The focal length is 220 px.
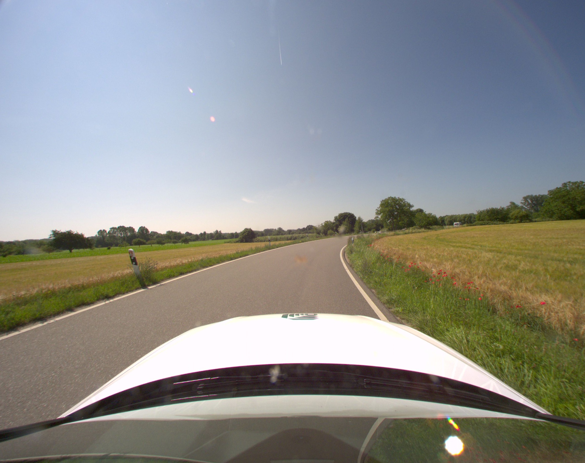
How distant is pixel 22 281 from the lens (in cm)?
1150

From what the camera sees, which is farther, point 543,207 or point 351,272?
point 543,207

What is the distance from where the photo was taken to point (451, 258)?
1039cm

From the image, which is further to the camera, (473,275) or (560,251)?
(560,251)

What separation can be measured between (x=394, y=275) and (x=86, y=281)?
12.3 meters

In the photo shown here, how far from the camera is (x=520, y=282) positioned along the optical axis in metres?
5.20

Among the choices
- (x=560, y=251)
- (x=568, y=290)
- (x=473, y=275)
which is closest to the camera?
(x=568, y=290)

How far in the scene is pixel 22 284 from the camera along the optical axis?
10008 mm

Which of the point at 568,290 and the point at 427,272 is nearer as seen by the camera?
the point at 568,290

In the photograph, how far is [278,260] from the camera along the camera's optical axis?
1120 centimetres

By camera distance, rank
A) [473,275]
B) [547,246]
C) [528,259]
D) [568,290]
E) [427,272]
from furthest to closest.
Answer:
[547,246] → [528,259] → [427,272] → [473,275] → [568,290]

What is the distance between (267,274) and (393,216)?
73010 mm

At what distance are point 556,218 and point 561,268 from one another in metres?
104

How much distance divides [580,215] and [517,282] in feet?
373

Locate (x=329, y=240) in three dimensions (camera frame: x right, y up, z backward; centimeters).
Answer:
(493, -147, -3292)

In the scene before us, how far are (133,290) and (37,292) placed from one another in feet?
17.4

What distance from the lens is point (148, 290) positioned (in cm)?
574

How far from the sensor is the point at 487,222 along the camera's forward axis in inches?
3015

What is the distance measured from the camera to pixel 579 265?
7.25 metres

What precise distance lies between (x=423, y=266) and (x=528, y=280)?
2551 millimetres

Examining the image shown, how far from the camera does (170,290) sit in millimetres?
5783

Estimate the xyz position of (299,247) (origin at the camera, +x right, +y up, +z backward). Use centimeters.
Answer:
(27, -155, -2004)

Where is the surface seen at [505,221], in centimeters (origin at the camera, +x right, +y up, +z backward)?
(7153, 279, -7505)
